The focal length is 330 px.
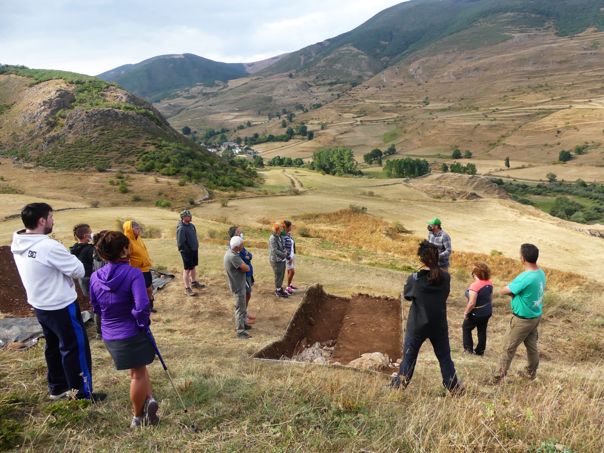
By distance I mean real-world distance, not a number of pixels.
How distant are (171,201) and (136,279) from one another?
98.6 ft

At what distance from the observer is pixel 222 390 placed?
3.81m

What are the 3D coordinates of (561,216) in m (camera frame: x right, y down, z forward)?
(39.61, -1.59, 50.50)

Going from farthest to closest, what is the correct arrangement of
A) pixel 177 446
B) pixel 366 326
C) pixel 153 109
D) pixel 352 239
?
pixel 153 109 > pixel 352 239 > pixel 366 326 > pixel 177 446

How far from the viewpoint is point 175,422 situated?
10.4ft

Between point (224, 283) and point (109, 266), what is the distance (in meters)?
6.82

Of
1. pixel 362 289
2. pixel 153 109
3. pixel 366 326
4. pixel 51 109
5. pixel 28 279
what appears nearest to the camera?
pixel 28 279

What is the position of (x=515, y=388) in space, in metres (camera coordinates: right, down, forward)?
(2.57, 1.94, 3.97)

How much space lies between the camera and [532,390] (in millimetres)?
3887

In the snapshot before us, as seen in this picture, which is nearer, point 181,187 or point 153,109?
point 181,187

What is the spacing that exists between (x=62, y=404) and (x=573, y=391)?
537 centimetres

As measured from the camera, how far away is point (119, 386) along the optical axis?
3961mm

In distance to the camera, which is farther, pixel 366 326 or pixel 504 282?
pixel 504 282

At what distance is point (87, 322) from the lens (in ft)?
21.6

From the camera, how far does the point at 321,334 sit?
8.40 meters

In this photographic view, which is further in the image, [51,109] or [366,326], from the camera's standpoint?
[51,109]

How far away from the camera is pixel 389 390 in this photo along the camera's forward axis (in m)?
3.90

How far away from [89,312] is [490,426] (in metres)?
7.04

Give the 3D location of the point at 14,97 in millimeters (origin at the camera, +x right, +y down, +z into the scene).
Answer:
(-46435, -20757, 53312)

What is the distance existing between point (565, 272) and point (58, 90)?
66.1m

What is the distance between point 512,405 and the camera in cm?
315

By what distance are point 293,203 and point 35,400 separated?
30883 millimetres

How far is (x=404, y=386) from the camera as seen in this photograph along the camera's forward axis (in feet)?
13.5
